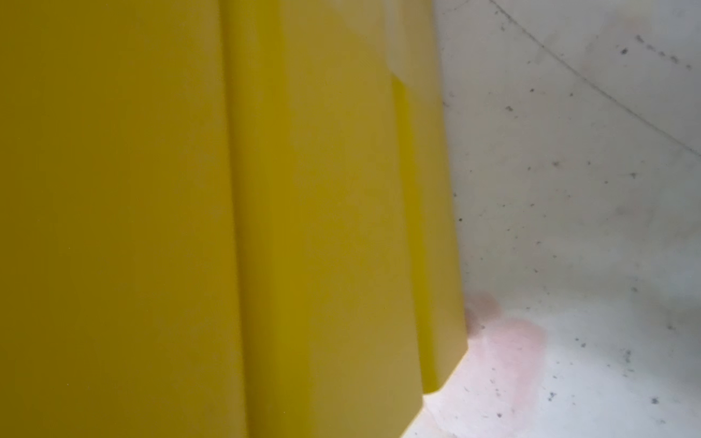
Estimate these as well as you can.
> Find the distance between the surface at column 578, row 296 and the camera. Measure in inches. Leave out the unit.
6.6
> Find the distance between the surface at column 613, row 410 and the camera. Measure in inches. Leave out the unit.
6.2
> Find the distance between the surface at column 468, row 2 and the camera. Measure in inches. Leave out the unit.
7.8
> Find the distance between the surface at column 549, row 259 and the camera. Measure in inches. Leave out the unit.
6.8
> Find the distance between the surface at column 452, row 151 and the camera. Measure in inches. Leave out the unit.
7.6
